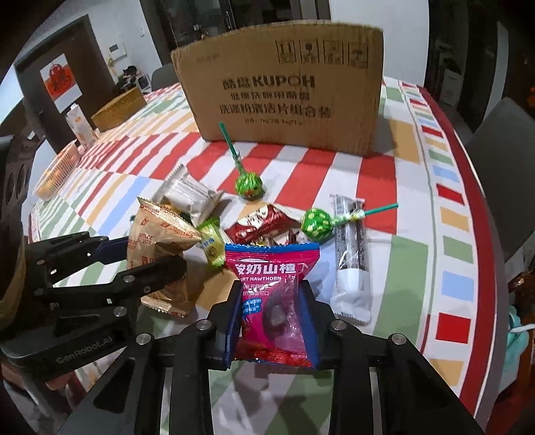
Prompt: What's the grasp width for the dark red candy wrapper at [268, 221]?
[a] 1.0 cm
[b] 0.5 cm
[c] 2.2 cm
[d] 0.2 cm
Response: c

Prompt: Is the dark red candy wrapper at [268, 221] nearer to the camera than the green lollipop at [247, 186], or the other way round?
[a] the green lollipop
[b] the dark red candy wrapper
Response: b

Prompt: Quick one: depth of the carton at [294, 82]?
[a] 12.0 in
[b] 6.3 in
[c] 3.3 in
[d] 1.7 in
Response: b

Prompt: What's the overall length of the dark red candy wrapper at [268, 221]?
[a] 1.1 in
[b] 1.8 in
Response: b

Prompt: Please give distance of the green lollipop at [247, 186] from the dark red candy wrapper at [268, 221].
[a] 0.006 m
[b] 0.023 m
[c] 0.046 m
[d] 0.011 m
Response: c

